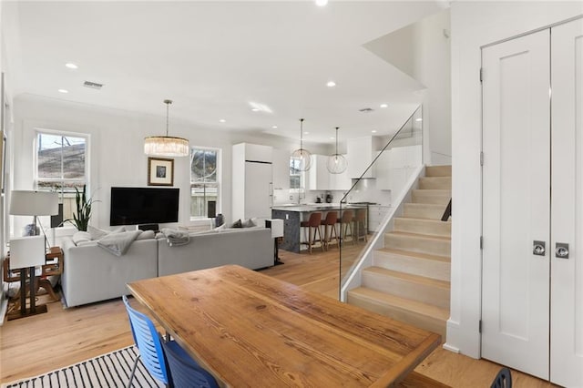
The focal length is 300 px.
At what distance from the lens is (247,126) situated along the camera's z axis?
7.12 m

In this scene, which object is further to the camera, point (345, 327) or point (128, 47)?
point (128, 47)

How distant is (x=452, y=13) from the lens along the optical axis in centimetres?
253

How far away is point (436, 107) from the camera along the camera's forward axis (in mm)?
5336

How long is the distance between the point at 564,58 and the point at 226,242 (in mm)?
4124

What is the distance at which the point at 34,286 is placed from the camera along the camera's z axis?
331 cm

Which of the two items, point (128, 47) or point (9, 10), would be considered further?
point (128, 47)

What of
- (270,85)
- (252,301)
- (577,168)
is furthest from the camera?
(270,85)

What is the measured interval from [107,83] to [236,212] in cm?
399

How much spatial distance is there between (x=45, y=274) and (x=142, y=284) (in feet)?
8.17

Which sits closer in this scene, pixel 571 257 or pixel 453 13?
pixel 571 257

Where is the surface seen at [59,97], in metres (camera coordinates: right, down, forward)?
(-3.91, -1.62, 5.04)

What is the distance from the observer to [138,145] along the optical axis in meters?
6.18

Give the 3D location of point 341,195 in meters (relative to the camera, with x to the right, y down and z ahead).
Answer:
(1.67, 0.05, 10.06)

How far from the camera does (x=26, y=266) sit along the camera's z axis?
3160mm

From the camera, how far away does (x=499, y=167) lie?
2289 mm

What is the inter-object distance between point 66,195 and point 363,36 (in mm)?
5665

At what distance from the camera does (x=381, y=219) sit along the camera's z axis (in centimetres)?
388

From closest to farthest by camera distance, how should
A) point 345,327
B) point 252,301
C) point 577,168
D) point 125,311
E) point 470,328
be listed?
point 345,327, point 252,301, point 577,168, point 470,328, point 125,311

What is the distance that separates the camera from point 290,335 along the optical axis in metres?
1.27

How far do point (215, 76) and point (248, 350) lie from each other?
3803 millimetres

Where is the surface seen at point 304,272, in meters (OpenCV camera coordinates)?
(0.22, 1.30, 4.93)

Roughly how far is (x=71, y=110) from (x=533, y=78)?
6649 mm
